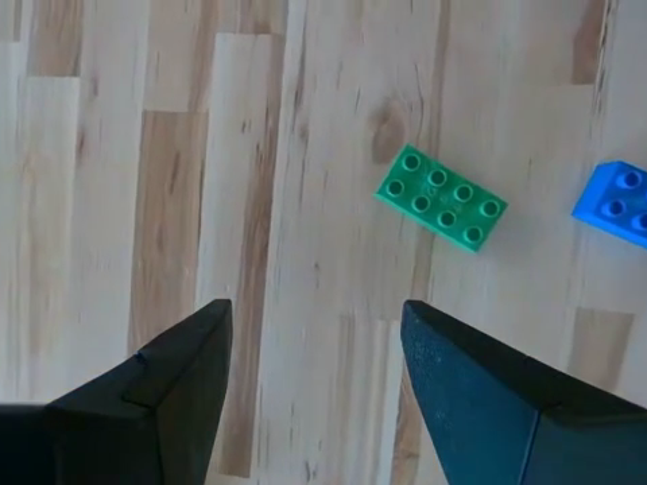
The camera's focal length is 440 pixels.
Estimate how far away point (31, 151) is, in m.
0.285
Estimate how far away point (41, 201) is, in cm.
28.6
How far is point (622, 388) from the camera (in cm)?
24.7
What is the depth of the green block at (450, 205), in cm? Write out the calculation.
Real span ~ 6.3 cm
Opposite edges: (390, 170), (491, 229)
Apparent span = sqrt((491 - 390)**2 + (229 - 170)**2) = 117 px
Depth = focal length * real span / apparent span = 440 * 6.3 / 117 = 23.7 cm
